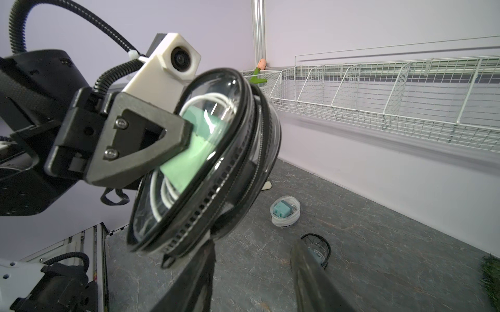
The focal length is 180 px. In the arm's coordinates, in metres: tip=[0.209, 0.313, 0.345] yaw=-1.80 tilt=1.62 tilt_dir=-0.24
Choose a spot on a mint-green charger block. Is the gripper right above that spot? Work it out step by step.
Mint-green charger block: at (194, 145)
Spot straight below the gripper: below the picture
Offset right in the picture ≈ -0.026 m
Offset up in the picture ≈ 0.020 m
Picture right, in the arm's axes = (cos(yaw), sin(yaw)) = (cos(-1.80), sin(-1.80)) = (-0.227, -0.974)
Picture up, in the arm's axes = (-sin(yaw), cos(yaw)) = (0.974, -0.227)
Move = offset right × picture right + offset up × picture up = -0.026 × (-0.227, -0.974) + 0.020 × (0.974, -0.227) = (0.025, 0.021) m
Target = tip + move = (0.209, 0.313) + (0.025, 0.021) = (0.234, 0.334) m
Length of the move = √(0.025² + 0.021²) = 0.033 m
Lined up (within 0.02 m)? 0.033 ≥ 0.02, so no
